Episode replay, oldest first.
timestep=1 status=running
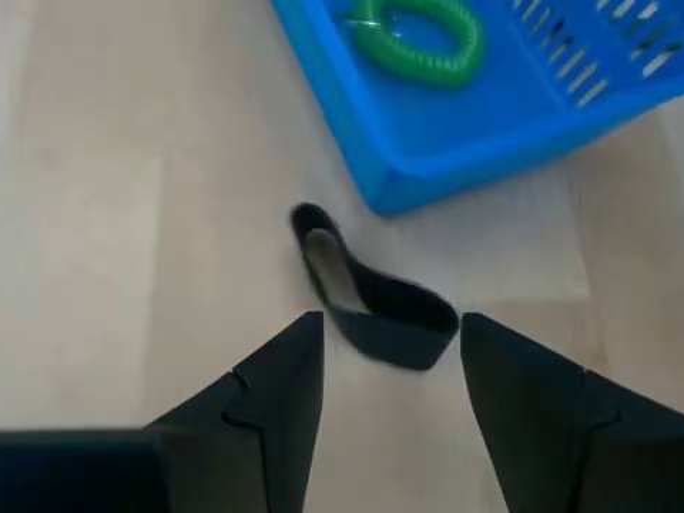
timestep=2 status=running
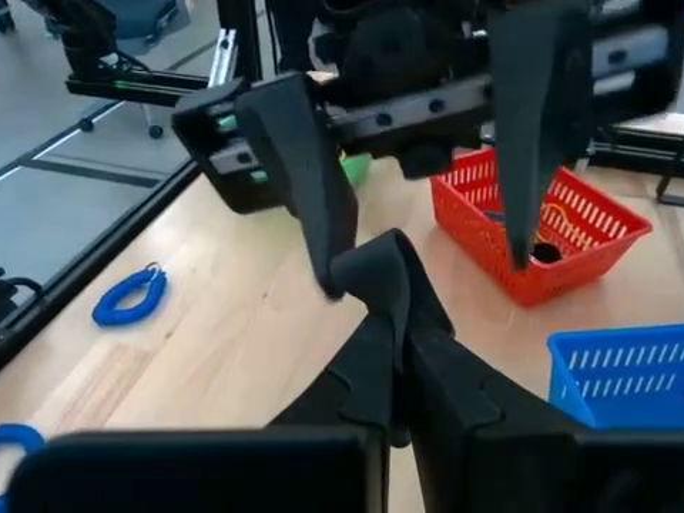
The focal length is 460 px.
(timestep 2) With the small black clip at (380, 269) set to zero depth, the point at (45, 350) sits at 0.214 meters.
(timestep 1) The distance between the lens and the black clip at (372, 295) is 0.137 meters.
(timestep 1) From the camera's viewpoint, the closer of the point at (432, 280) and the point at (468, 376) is the point at (468, 376).
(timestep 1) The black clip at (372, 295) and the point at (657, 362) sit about 0.097 meters from each other.
